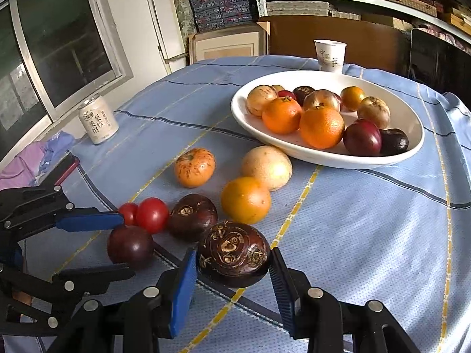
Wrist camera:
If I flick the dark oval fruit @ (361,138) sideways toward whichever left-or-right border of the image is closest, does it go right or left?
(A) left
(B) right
(B) right

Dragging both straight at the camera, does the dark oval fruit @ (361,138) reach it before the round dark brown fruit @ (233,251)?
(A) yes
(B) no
(B) no

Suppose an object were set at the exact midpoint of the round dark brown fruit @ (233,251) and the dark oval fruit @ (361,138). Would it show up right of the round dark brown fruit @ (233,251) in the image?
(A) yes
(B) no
(A) yes

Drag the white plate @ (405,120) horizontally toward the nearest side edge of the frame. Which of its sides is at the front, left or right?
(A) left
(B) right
(B) right

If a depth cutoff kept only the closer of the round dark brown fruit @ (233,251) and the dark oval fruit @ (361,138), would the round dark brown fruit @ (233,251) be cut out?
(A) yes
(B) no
(B) no

